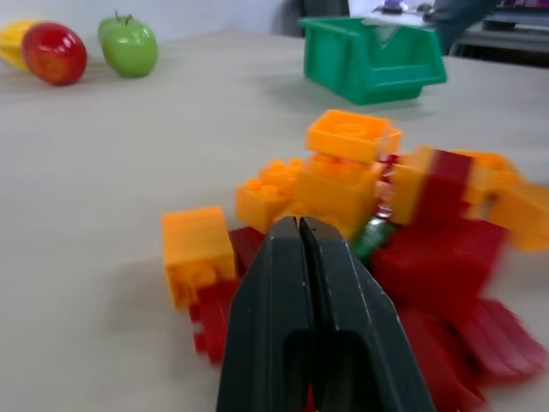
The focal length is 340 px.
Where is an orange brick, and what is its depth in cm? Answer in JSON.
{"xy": [199, 257], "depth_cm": 15.1}
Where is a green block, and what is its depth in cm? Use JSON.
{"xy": [366, 68], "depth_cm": 39.0}
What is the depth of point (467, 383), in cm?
11.9
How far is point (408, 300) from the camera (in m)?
0.14
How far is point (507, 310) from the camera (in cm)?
14.2
